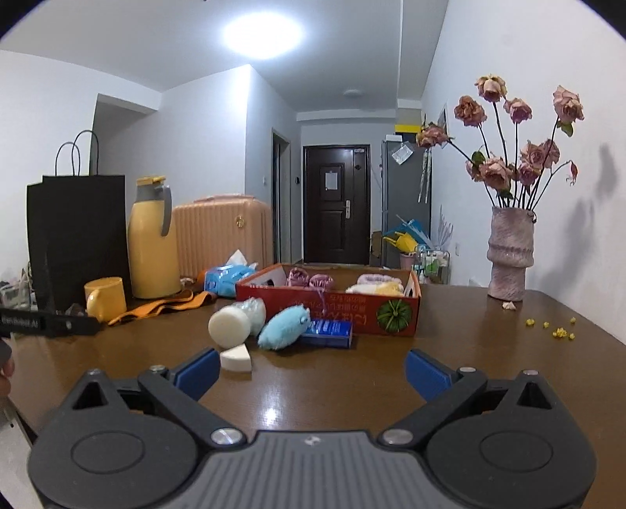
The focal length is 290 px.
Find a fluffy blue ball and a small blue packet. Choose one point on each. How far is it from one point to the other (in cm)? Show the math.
Fluffy blue ball: pixel (284, 327), depth ≈ 40.2 cm
Small blue packet: pixel (328, 333), depth ≈ 41.9 cm
Difference in the image plane ≈ 6.3 cm
Depth difference = 41.9 - 40.2 = 1.7 cm
Distance = √(difference in the image plane² + depth difference²) = √(6.3² + 1.7²) = 6.5 cm
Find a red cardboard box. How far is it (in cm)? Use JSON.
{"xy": [333, 311], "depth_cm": 47.2}
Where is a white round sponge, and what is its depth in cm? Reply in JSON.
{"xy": [229, 327], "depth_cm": 40.7}
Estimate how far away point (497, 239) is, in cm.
61.6
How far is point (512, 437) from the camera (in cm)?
4.6
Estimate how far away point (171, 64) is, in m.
2.195
